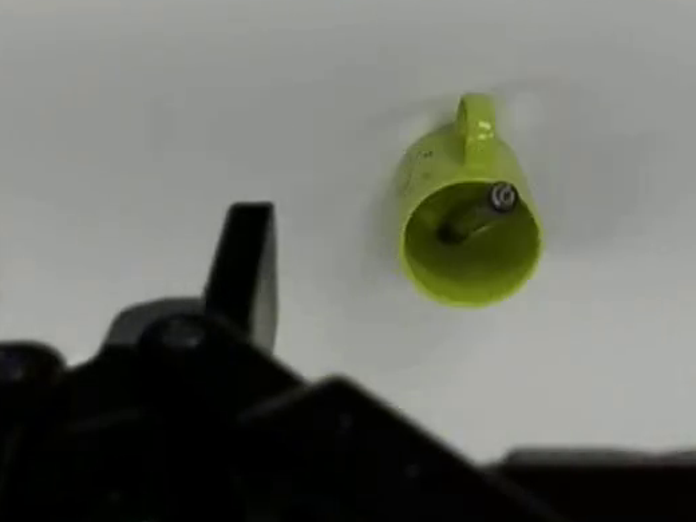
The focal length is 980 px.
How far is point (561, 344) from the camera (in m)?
0.709
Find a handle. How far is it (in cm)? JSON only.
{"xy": [479, 126], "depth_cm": 58.2}
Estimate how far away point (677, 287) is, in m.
0.690
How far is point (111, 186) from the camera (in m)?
0.674
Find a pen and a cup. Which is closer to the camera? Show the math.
Pen: at (501, 198), depth ~ 54.8 cm
Cup: at (483, 268), depth ~ 62.4 cm
Comparison: 54.8 < 62.4
Closer: pen
